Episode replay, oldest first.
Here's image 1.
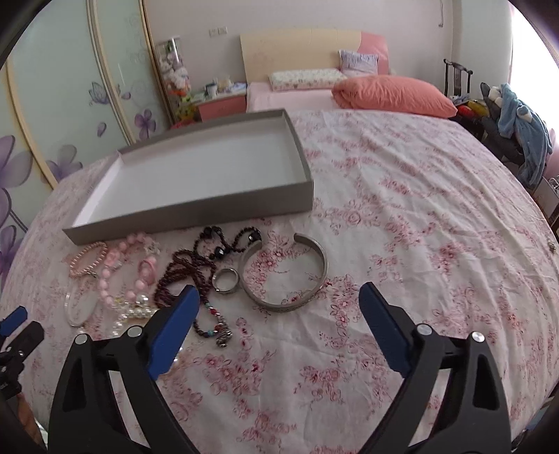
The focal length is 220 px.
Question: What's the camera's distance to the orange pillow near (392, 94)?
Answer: 861 millimeters

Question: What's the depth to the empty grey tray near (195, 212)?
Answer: 184 millimeters

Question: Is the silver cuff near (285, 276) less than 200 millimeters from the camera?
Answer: yep

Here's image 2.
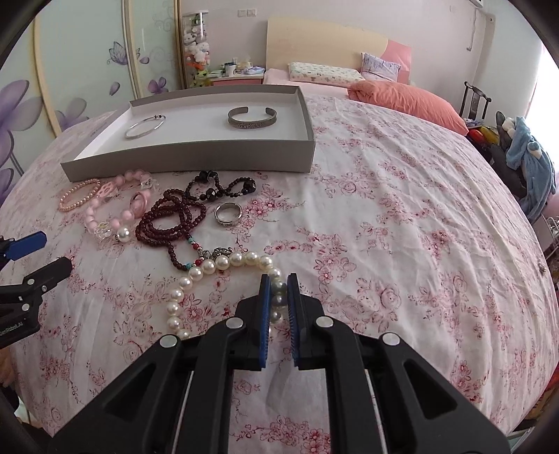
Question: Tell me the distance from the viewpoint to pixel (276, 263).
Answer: 139 millimeters

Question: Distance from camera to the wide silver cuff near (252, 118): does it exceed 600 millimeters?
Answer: nope

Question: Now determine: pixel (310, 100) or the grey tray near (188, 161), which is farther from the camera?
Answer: pixel (310, 100)

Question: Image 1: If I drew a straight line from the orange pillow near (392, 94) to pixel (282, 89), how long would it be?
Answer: 913 millimeters

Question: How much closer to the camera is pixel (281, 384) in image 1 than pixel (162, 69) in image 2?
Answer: 1204 millimeters

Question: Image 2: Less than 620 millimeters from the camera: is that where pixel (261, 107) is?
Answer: yep

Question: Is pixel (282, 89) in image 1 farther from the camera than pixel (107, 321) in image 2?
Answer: yep

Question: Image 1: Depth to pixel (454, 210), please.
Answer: 184 millimeters

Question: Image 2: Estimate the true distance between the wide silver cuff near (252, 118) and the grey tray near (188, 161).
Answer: 134 millimeters

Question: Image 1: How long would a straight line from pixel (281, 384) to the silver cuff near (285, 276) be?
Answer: 80 millimeters

